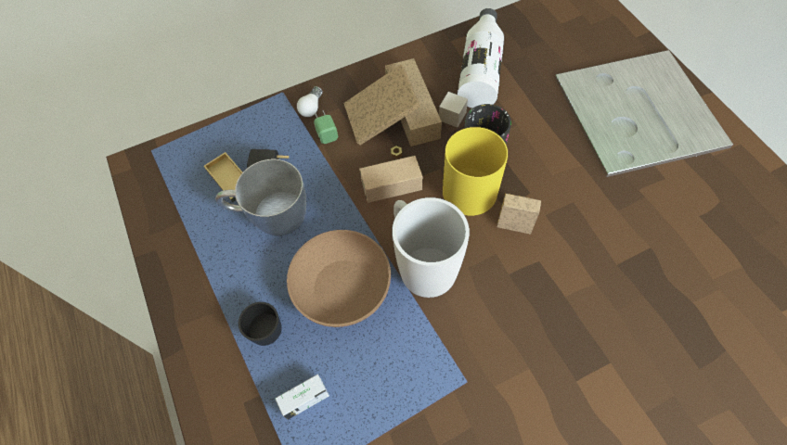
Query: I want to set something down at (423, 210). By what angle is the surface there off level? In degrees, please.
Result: 89
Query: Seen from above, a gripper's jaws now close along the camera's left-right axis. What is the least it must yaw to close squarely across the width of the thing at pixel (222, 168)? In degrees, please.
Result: 36
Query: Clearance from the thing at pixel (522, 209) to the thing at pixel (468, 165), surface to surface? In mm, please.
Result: 16
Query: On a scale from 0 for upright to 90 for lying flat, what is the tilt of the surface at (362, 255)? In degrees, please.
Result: 48
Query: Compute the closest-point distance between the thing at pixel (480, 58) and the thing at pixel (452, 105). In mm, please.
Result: 5
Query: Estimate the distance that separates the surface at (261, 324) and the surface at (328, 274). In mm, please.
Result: 109
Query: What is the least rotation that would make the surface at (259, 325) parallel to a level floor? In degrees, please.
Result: 0
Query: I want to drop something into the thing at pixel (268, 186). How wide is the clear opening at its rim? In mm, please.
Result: 88
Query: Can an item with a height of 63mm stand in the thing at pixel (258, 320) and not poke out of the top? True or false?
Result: False.
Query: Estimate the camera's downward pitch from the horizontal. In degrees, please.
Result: 61
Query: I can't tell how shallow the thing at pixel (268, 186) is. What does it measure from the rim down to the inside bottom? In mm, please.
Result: 70
